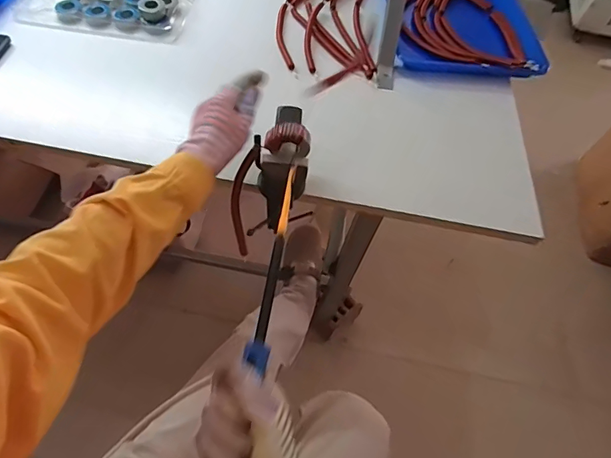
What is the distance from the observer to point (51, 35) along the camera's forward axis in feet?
2.266

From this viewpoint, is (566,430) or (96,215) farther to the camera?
(566,430)

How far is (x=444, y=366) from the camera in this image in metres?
1.557

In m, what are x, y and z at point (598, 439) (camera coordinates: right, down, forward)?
(0.773, 0.560, 1.292)

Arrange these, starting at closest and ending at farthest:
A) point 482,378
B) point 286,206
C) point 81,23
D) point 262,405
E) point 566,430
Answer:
1. point 262,405
2. point 286,206
3. point 81,23
4. point 566,430
5. point 482,378

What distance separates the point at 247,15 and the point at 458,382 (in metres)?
1.327

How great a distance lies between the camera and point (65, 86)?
0.677m

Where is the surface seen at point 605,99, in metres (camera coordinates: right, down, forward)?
(1.266, -0.558, 1.994)

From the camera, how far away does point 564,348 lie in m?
1.453

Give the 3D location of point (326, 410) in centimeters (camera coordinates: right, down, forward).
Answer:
(2.7, 26.6, 65.8)

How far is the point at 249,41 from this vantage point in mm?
754

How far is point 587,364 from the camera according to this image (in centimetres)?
138.9

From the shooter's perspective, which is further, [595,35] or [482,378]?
[595,35]

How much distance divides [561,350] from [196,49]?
1390 millimetres

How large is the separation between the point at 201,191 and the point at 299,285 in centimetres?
63.9

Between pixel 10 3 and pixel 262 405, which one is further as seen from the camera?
pixel 10 3

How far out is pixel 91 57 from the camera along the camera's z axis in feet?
2.318

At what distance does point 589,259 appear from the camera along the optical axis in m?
1.470

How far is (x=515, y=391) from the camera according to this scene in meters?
1.422

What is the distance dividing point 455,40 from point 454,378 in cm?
115.2

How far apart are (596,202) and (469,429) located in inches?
32.38

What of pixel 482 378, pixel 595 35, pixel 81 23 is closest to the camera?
pixel 81 23

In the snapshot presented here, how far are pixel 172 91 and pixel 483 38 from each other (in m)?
0.589
